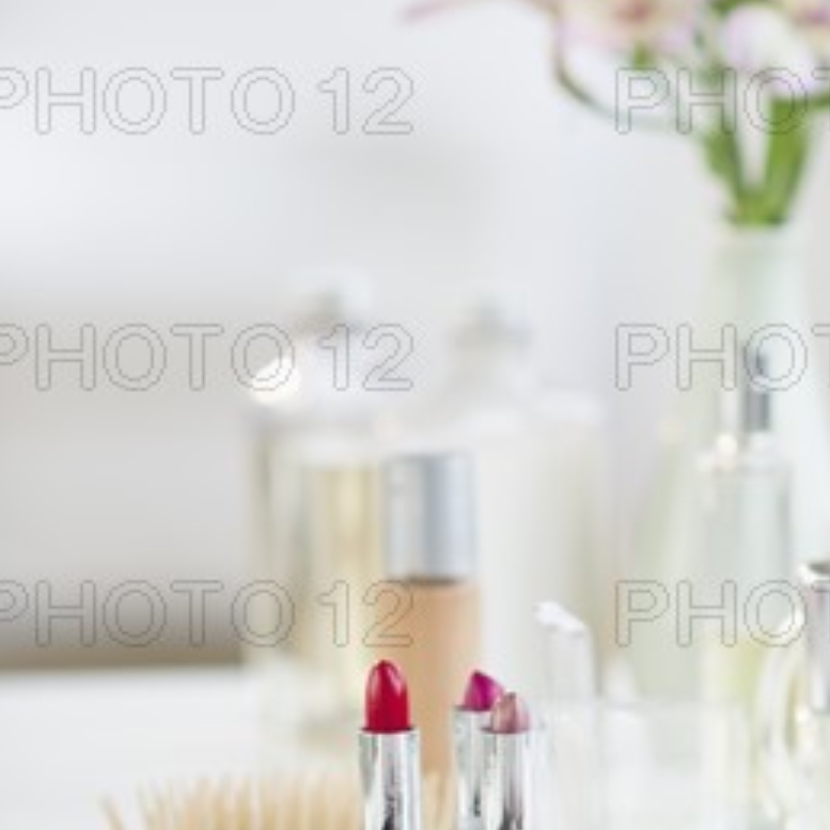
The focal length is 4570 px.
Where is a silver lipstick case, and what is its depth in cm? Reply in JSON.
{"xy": [469, 818], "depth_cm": 131.3}
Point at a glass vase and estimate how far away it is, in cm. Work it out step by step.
Position in the image: (693, 431)
Opposite edges: (671, 697), (789, 222)
Size in the image = √((789 - 671)² + (697 - 222)²) = 489 px
Real size ≈ 17.0 cm
Distance from the camera = focal length · real size / size in the image = 4570 · 17.0 / 489 = 158.9 cm
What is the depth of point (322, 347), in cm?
170.5
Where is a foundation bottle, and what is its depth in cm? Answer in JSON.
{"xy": [431, 600], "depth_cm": 150.3}
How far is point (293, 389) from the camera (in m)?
1.695
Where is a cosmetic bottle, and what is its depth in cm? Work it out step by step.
Position in the image: (315, 504)
Opposite edges: (309, 741), (328, 273)
Size in the image = √((328 - 309)² + (741 - 273)²) = 468 px
Real size ≈ 16.9 cm
Distance from the camera = focal length · real size / size in the image = 4570 · 16.9 / 468 = 165.0 cm
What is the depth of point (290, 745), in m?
1.625
